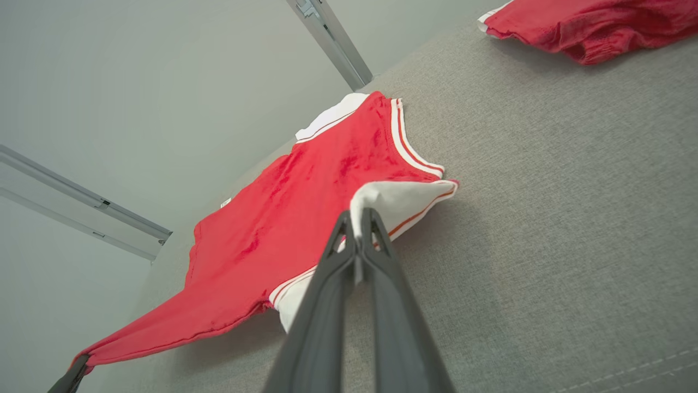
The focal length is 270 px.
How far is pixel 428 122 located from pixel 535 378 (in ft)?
0.784

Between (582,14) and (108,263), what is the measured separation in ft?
4.080

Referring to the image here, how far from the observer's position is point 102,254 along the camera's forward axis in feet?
2.842

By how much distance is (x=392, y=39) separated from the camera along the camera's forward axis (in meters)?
0.626

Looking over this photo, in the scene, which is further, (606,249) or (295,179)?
(295,179)

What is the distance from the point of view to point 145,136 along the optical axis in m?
0.741

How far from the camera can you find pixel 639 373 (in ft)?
0.410

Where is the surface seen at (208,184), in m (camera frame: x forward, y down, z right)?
(0.894, -0.038, -0.469)

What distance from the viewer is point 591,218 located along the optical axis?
0.171 metres

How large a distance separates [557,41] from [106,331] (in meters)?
1.177

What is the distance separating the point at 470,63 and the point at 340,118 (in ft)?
0.631

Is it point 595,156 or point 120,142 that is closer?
point 595,156

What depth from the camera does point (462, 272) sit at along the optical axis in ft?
0.659

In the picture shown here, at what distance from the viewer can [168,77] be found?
2.071ft

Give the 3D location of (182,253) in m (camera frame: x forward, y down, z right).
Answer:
(0.532, 0.115, -0.330)

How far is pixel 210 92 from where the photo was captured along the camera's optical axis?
670 millimetres

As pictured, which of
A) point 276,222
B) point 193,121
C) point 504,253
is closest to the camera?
point 504,253

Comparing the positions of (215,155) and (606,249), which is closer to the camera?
(606,249)

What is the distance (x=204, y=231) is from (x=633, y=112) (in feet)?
1.876

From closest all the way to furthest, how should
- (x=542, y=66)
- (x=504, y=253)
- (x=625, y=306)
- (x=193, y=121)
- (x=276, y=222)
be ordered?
(x=625, y=306) → (x=504, y=253) → (x=542, y=66) → (x=276, y=222) → (x=193, y=121)

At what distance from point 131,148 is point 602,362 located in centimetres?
102.1

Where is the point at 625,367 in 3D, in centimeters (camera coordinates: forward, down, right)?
(13.0, 8.8, 14.4)

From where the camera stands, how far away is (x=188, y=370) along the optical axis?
0.329 m
